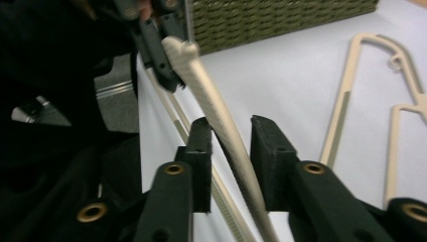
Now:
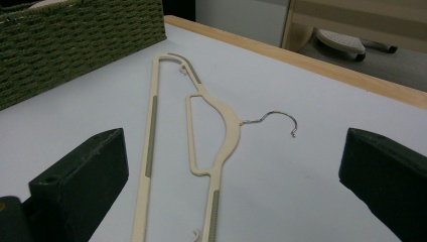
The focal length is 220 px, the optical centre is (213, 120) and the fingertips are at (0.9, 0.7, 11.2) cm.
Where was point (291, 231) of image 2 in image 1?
out of view
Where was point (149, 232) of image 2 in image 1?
out of view
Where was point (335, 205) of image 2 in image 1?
out of view
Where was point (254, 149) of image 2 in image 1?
out of view
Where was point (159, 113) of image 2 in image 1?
[348, 117]
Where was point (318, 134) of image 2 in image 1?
out of view
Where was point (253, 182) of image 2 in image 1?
out of view
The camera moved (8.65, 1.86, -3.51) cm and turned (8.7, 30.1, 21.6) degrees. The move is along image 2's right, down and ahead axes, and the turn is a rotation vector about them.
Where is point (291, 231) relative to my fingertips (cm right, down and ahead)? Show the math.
In image 1: out of view, so can't triangulate
Estimated depth: about 20.3 cm
Right of the camera = (x - centre x) * depth / focal length = (291 - 213) * 20.3 / 220 = 7.2 cm
Down from the camera = (y - centre y) * depth / focal length = (231 - 120) * 20.3 / 220 = 10.2 cm
From the fingertips = (right, down, depth) - fingertips = (7.2, 10.2, 20.3) - (0.9, 0.7, 11.2) = (6.3, 9.5, 9.1) cm
Would the fingertips close on that exact spot? no
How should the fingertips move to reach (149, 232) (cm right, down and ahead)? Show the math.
In image 1: out of view, so can't triangulate
Estimated depth: about 20.3 cm
Right of the camera = (x - centre x) * depth / focal length = (149 - 213) * 20.3 / 220 = -5.9 cm
Down from the camera = (y - centre y) * depth / focal length = (232 - 120) * 20.3 / 220 = 10.3 cm
From the fingertips = (right, down, depth) - fingertips = (-5.9, 10.3, 20.3) - (0.9, 0.7, 11.2) = (-6.8, 9.6, 9.1) cm
Would the fingertips close on that exact spot? no
